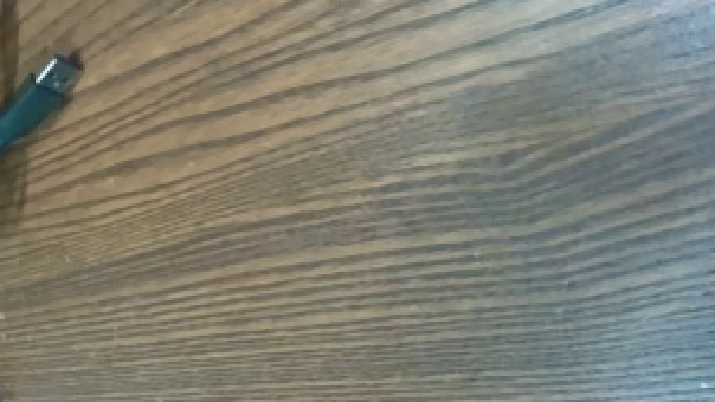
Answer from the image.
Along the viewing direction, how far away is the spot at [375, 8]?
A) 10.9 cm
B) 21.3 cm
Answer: B
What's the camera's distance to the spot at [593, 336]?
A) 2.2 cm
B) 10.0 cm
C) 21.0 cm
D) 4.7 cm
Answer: C
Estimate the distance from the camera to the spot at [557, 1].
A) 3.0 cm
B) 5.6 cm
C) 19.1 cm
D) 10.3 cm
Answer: C
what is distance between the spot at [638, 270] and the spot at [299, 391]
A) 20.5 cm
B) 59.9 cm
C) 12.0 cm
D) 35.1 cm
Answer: C
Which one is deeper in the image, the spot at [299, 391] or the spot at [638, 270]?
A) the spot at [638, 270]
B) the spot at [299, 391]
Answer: B
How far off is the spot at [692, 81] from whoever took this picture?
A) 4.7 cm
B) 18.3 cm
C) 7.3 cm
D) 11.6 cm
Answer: B
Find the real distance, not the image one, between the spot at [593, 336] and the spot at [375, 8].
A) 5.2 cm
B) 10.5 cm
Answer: B
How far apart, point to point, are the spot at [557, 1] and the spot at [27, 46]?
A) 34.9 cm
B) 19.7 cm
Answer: B
